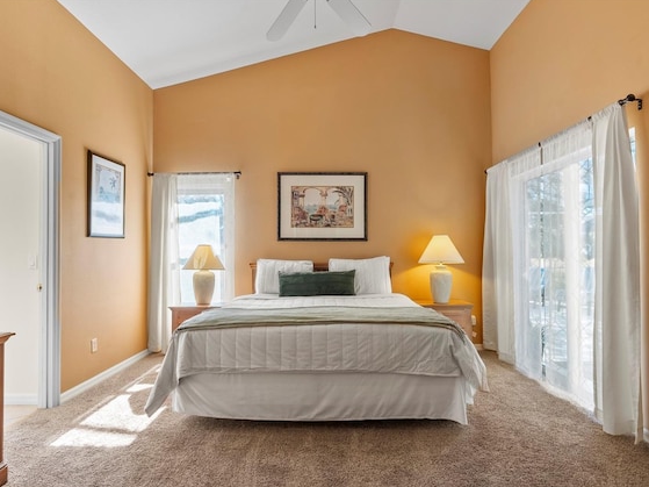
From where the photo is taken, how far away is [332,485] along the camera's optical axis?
196 cm

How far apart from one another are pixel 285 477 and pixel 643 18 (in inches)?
129

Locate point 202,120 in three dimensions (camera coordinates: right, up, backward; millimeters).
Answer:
(-1401, 1415, -4725)

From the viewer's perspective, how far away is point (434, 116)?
4717 millimetres

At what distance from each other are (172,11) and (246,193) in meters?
1.92

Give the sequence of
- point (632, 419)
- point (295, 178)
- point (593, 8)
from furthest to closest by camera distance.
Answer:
point (295, 178) → point (593, 8) → point (632, 419)

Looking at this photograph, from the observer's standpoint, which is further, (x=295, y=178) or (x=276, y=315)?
(x=295, y=178)

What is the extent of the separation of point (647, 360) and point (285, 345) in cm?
215

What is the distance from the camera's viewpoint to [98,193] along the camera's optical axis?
3.60m

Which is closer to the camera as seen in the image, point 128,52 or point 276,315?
point 276,315

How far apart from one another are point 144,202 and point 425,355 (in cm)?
353

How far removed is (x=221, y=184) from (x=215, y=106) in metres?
0.91

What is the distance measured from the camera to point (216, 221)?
15.3ft

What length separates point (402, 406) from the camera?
2589 mm

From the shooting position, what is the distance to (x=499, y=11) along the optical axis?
4.01m

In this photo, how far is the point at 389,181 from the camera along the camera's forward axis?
469cm

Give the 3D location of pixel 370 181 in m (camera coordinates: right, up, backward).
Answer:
(0.53, 0.70, -4.69)

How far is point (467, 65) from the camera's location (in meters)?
4.74

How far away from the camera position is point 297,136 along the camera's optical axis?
15.4 feet

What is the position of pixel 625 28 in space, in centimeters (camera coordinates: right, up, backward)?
(190, 136, -259)

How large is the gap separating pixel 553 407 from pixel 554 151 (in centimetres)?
194

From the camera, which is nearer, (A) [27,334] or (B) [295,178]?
(A) [27,334]

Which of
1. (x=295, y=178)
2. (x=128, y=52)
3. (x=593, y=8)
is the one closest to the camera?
(x=593, y=8)
